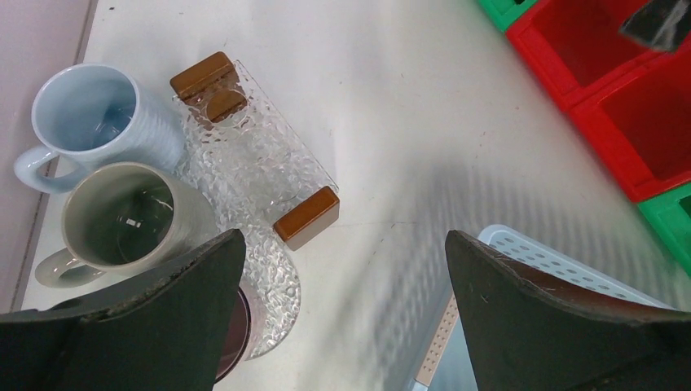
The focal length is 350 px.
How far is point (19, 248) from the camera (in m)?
0.38
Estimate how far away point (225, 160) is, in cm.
38.5
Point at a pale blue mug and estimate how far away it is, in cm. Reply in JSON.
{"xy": [104, 124], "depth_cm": 37.2}
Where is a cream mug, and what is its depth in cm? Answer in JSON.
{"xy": [138, 217], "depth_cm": 36.0}
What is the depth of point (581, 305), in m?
0.07
